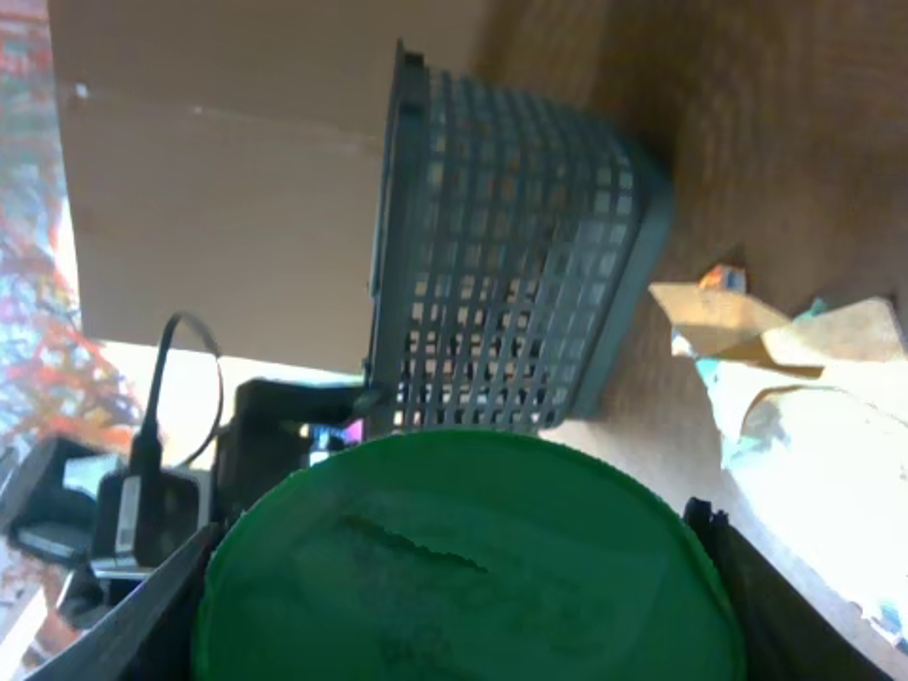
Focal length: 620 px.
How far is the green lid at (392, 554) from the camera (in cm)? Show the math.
Actual span ≈ 6.1 cm
Edge pixels: (216, 554), (706, 556)
Span in pixels = √((706 − 216)² + (556 − 554)²) = 490 px
Distance = focal length × actual span ÷ span in pixels = 620 × 6.1 ÷ 490 = 7.7 cm
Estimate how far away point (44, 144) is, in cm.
264.0
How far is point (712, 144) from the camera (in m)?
0.537
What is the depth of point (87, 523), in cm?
33.4
